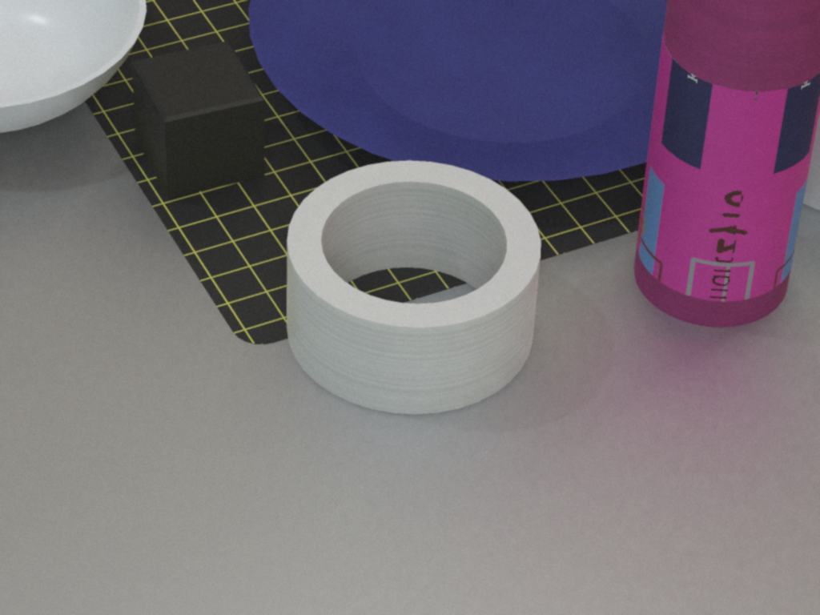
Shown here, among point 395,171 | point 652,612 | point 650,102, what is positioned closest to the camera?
point 652,612

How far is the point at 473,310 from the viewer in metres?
1.014

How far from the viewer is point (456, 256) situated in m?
1.093

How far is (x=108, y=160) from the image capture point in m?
1.151

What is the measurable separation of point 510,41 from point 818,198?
0.176 m

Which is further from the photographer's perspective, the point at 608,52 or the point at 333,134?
the point at 608,52

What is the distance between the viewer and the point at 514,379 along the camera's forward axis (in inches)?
41.55

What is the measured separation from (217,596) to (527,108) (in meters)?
0.323

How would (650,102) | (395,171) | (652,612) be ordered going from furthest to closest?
(650,102), (395,171), (652,612)

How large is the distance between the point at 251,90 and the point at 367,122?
0.065 metres

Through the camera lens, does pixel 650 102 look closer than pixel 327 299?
No

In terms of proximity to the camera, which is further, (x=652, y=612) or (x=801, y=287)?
(x=801, y=287)

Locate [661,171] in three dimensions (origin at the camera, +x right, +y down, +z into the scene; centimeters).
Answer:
(10.3, -5.6, 104.9)

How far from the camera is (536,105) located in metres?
1.185

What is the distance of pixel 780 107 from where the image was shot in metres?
1.006

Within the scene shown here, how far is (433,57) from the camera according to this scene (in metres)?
1.209

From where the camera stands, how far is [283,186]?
1.141m

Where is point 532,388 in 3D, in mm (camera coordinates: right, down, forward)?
(50, 33, 1052)

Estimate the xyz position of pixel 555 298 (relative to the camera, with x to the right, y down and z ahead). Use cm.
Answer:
(6.2, -0.4, 109.3)

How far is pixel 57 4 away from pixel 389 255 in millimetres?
230

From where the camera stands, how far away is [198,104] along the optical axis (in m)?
1.109

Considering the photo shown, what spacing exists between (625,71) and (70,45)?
26.2 centimetres

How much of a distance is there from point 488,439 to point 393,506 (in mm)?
54
